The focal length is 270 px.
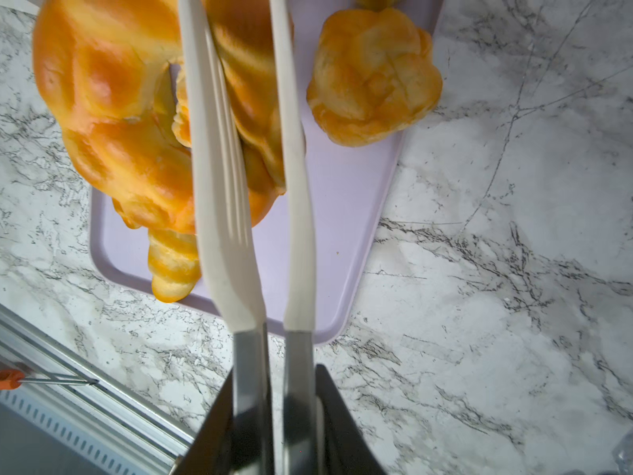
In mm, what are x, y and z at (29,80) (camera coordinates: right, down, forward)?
(-280, -144, 218)

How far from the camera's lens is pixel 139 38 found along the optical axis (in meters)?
0.09

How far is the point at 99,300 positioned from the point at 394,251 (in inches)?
12.62

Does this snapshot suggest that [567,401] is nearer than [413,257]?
No

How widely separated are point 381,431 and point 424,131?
28.4 centimetres

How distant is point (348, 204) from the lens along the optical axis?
0.24 metres

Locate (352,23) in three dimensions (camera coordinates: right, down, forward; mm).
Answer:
(22, -130, 172)

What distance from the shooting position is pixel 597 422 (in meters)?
0.29

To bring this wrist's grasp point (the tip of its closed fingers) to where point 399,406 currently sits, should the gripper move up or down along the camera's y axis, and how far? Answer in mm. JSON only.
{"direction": "down", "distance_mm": 114}

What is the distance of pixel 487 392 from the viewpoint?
285mm

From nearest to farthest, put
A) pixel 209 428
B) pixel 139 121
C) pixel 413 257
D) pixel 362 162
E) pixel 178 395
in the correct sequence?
pixel 209 428 → pixel 139 121 → pixel 362 162 → pixel 413 257 → pixel 178 395

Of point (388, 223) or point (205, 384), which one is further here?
point (205, 384)

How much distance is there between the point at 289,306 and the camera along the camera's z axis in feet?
0.23

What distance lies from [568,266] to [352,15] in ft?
0.84

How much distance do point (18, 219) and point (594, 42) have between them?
541 mm

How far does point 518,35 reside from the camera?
21.3 centimetres

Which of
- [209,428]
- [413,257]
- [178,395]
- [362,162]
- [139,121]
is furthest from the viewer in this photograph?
[178,395]

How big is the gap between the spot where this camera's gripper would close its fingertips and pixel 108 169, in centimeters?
10.9

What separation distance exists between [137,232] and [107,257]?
0.05m

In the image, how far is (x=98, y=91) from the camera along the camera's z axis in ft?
0.30

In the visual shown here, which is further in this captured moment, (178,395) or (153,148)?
(178,395)

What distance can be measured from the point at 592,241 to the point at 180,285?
13.77 inches

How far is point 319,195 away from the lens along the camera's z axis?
238 millimetres

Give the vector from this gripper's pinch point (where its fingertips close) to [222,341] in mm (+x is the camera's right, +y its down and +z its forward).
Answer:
(-89, 59, 186)

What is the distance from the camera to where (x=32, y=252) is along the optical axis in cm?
26.1

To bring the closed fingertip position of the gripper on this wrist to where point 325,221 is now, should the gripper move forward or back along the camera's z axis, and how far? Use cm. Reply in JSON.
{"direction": "forward", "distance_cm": 14.8}

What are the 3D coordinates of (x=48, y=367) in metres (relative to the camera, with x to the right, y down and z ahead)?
(-0.338, 0.155, 0.297)
